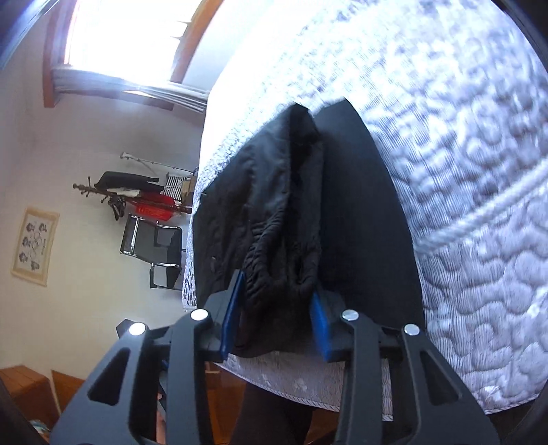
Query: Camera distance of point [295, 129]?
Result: That's 170 mm.
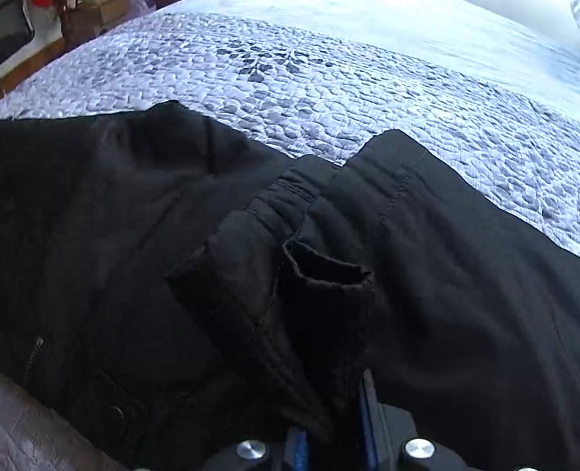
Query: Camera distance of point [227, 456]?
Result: That's 70 mm.
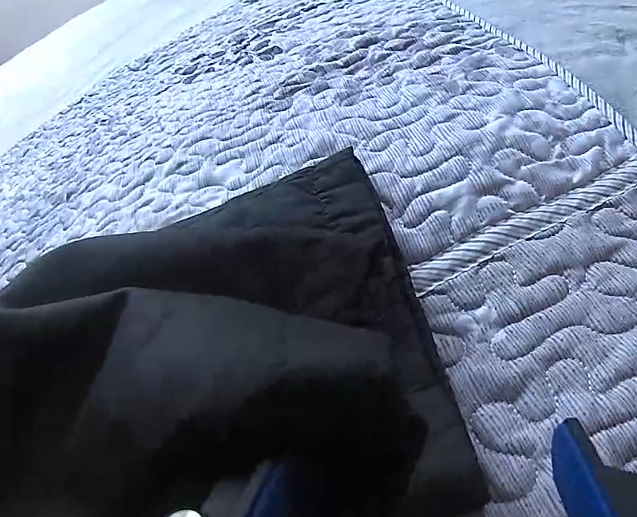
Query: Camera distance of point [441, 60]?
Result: That's 347 mm.
